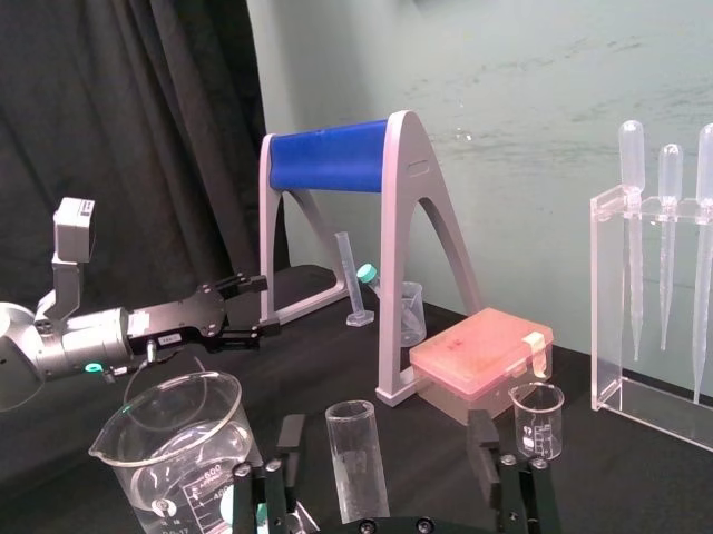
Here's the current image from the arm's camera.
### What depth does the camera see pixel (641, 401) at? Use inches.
roughly 15.0 inches

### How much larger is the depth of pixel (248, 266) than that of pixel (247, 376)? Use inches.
roughly 18.5 inches

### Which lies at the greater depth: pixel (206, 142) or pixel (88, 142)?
pixel (88, 142)

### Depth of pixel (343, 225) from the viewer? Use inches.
roughly 50.4 inches

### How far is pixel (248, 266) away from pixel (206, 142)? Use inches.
roughly 11.3 inches

